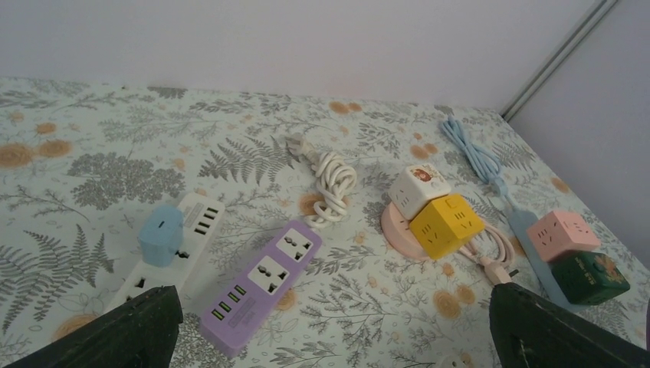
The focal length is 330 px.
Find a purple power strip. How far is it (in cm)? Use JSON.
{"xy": [238, 312], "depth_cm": 31.7}
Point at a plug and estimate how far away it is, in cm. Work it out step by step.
Pixel: (161, 231)
Opposite edges: (150, 264), (173, 206)
Size in pixels = sqrt((173 - 150)**2 + (264 - 206)**2) = 62 px
Actual size ~ 5.8 cm
Depth = focal length * actual size / size in pixels = 330 * 5.8 / 62 = 30.9 cm
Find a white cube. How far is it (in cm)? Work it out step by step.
Pixel: (421, 185)
Opposite edges: (394, 203), (439, 172)
Size in pixels = sqrt((439 - 394)**2 + (203 - 172)**2) = 55 px
Actual size ~ 7.6 cm
Depth = focal length * actual size / size in pixels = 330 * 7.6 / 55 = 45.6 cm
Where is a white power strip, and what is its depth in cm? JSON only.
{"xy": [201, 210], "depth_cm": 37.7}
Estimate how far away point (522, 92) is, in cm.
87.1
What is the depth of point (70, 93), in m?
0.468
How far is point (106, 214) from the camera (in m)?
0.370
